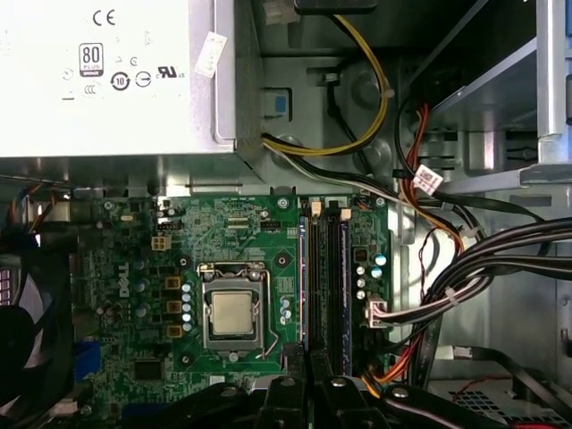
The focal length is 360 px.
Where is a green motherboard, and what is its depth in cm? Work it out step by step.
Pixel: (199, 285)
Opposite edges: (95, 310), (363, 302)
Size in pixels = √((363 − 95)² + (310 − 302)²) = 268 px
Real size ≈ 19.9 cm
Depth = focal length × real size ÷ size in pixels = 360 × 19.9 ÷ 268 = 26.7 cm
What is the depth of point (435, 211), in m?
0.254
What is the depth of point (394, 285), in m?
0.273
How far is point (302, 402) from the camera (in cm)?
9.3
